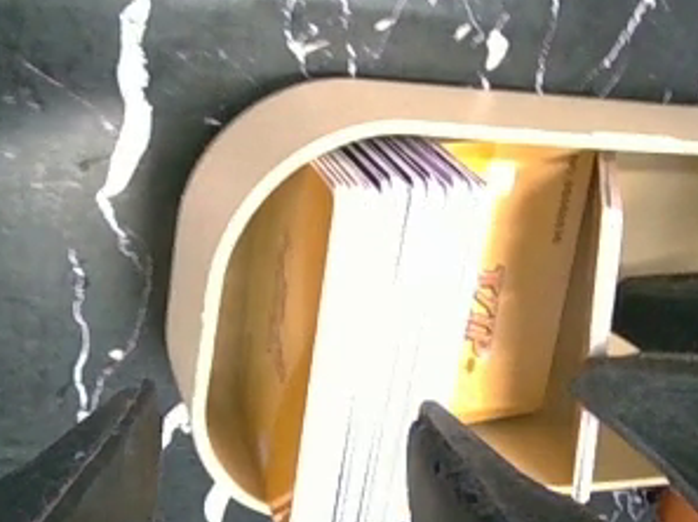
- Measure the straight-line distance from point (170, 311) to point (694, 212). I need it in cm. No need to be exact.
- 16 cm.
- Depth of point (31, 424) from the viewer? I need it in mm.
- 234 mm.
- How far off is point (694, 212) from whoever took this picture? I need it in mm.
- 279 mm.
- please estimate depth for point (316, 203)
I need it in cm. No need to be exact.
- 18 cm.
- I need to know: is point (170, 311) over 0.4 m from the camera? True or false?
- False.
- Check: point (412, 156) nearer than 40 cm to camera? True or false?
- True.
